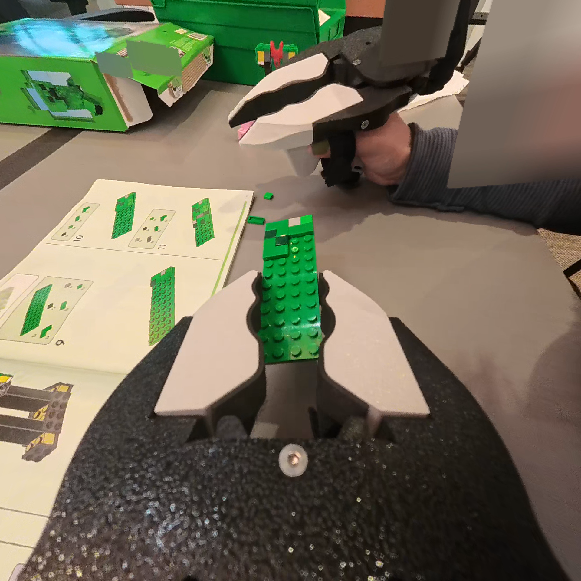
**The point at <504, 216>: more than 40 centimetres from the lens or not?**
No

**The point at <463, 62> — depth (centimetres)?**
Looks like 247.5 centimetres.

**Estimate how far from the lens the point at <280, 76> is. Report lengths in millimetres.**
Roughly 193 millimetres.

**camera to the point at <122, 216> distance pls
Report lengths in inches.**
Somewhere near 9.6 inches.

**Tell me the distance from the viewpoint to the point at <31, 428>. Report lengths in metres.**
The point at <31, 428> sits about 0.126 metres away.

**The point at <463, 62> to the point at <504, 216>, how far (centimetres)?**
roughly 352.0 centimetres

